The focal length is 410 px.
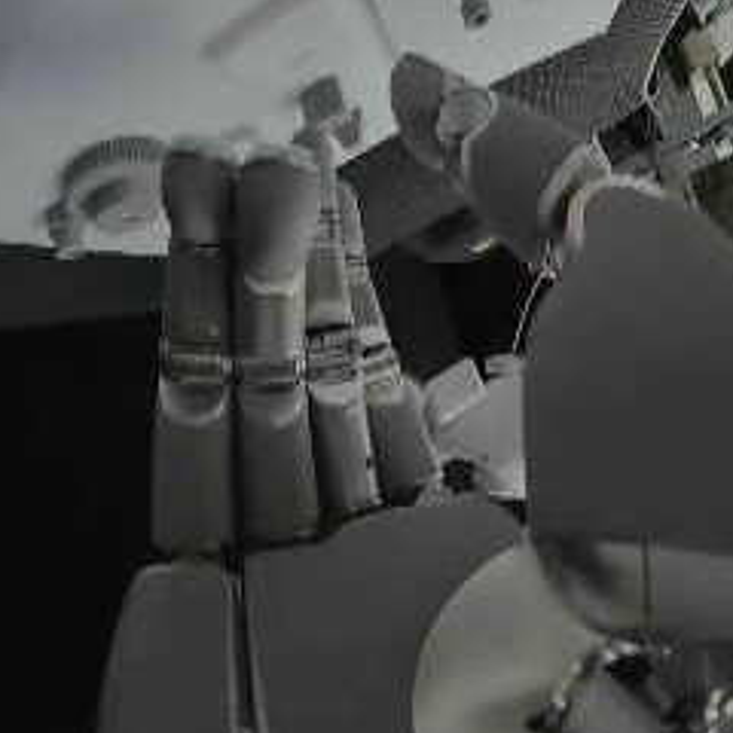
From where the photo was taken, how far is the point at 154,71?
0.138 metres

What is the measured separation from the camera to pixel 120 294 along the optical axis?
368 mm

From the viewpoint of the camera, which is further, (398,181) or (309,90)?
(398,181)

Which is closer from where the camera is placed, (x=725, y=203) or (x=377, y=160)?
(x=377, y=160)

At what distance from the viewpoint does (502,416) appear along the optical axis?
32.3cm

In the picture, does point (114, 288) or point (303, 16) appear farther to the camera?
point (114, 288)

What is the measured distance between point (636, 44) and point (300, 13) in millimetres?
325

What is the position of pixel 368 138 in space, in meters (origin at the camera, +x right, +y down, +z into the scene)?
(-0.002, -0.127, 0.271)

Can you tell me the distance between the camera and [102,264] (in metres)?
0.285

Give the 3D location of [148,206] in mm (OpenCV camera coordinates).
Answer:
(-116, -60, 196)

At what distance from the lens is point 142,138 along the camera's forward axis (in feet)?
0.564

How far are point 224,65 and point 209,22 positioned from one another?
0.082 ft

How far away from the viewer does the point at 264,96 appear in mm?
180

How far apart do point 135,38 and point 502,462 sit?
326 millimetres

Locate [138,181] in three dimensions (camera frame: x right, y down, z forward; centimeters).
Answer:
(-11.4, -6.5, 18.0)

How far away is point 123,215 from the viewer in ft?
0.630

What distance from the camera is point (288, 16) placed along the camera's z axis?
0.137m

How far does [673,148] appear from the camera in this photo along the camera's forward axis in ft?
2.732

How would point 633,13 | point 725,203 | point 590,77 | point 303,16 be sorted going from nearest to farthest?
point 303,16
point 633,13
point 590,77
point 725,203

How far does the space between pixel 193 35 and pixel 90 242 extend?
0.519 ft

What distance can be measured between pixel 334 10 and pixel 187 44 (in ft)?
0.200

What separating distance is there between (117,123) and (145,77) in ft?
0.089

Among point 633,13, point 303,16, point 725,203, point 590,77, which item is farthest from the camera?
point 725,203
